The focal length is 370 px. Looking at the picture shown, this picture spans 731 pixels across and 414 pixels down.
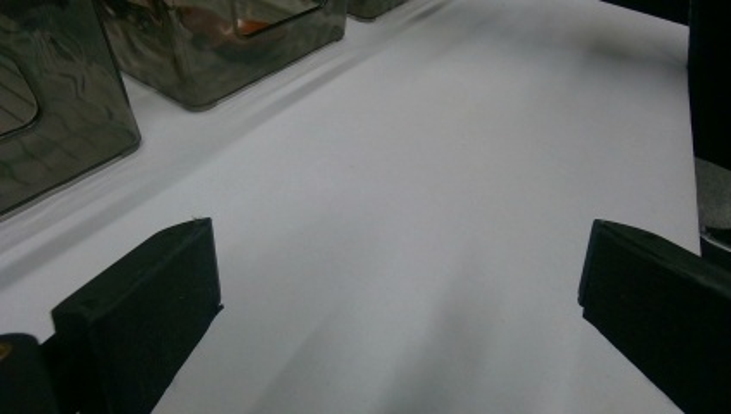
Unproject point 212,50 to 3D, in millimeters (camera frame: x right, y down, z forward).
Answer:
(-79, -82, 196)

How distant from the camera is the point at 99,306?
57 mm

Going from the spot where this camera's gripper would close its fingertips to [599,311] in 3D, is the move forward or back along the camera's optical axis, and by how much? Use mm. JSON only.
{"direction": "back", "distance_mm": 32}

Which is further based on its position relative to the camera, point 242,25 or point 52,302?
point 242,25

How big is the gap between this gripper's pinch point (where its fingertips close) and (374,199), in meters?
0.072

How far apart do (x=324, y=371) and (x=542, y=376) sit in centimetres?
7.9

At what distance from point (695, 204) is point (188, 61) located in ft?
0.959

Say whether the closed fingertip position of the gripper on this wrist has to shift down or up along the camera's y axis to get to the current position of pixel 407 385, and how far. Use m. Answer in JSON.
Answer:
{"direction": "down", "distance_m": 0.054}

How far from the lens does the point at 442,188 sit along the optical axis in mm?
195

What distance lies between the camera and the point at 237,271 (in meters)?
0.147

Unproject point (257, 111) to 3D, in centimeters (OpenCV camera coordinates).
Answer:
(-6.2, -5.6, 21.9)

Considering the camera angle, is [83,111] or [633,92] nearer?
[83,111]

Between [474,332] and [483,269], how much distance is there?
0.030m

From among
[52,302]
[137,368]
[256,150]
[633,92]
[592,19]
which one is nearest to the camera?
[137,368]

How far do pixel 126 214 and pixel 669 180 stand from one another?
0.298 m

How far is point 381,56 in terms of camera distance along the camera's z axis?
11.30 inches

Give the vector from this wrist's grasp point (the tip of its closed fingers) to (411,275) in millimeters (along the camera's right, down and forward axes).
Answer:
(9, 22, 44)

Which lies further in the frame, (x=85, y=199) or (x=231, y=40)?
(x=231, y=40)

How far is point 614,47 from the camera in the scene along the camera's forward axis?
1.199ft

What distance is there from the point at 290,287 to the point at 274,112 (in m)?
0.116

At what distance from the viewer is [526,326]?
148mm

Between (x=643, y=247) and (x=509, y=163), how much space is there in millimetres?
153

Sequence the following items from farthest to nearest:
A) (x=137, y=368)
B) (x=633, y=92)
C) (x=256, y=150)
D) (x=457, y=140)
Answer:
(x=633, y=92), (x=457, y=140), (x=256, y=150), (x=137, y=368)

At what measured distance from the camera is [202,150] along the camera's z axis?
0.190 metres

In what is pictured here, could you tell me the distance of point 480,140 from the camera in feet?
0.750

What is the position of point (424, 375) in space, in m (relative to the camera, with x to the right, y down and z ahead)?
(0.021, 0.059, 0.130)

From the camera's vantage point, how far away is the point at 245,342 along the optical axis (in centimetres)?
12.9
